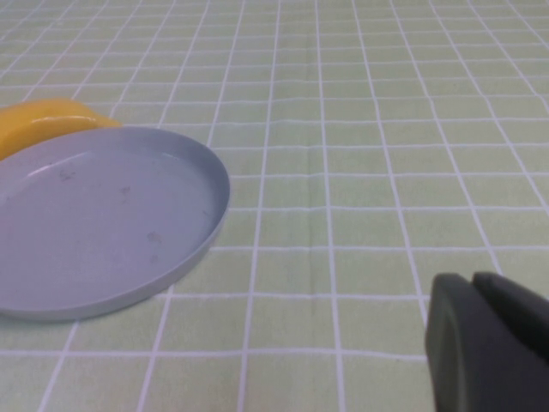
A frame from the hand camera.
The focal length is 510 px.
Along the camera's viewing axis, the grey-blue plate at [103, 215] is 36.3 cm out.
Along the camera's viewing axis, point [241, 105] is 49.8 cm out.
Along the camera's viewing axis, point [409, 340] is 28.1 cm out.
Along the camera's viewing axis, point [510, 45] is 58.7 cm out.
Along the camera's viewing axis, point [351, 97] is 49.9 cm out.
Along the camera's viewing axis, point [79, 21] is 70.8 cm out.
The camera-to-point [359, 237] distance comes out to 34.4 cm.
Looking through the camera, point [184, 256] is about 32.9 cm away.
